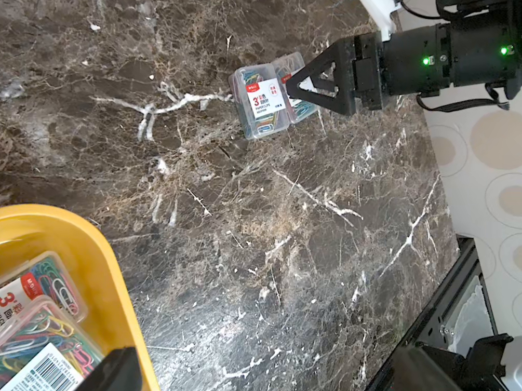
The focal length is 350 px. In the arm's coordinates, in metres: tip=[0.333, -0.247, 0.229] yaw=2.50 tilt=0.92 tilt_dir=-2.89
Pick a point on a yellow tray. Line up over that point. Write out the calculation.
Yellow tray: at (83, 253)
Going straight down, the gripper lands at: (91, 293)
Error right in the picture ≈ -0.009 m
Error up in the picture ≈ 0.026 m
Picture right, in the arm's axes = (cos(yaw), sin(yaw)) = (cos(2.50), sin(2.50)) = (-0.801, 0.598)
Picture up, in the arm's axes = (-sin(yaw), cos(yaw)) = (-0.598, -0.801)
Move = error right · picture right + error up · picture up = -0.009 · (-0.801, 0.598) + 0.026 · (-0.598, -0.801) = (-0.008, -0.026) m
Target = tip + move = (0.333, -0.247) + (-0.008, -0.026) = (0.325, -0.273) m
Distance to move = √((-0.008)² + (-0.026)²) = 0.027 m
Lined up before the move (within 0.02 m)? 0.027 ≥ 0.02, so no
